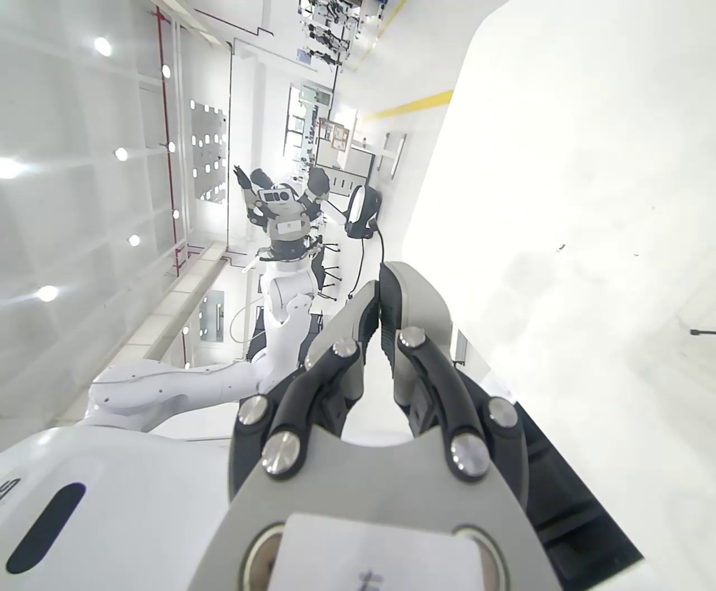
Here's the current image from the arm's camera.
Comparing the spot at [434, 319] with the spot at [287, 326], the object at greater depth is the spot at [287, 326].
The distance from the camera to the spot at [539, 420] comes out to 12.5 inches.
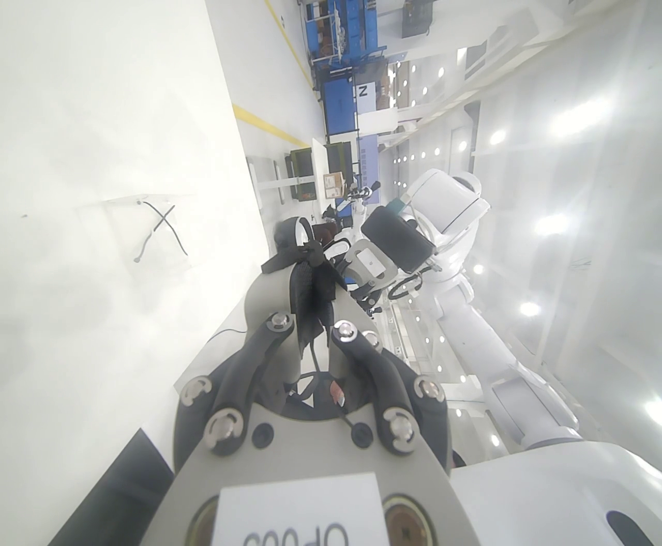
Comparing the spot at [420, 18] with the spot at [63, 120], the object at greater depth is the spot at [420, 18].
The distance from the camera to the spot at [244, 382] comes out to 2.8 inches.
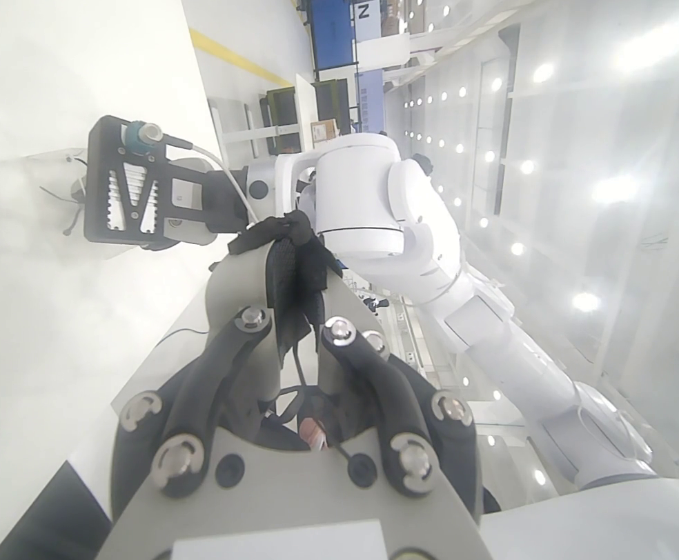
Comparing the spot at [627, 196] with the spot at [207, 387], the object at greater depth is the spot at [627, 196].
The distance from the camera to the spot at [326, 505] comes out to 2.4 inches.
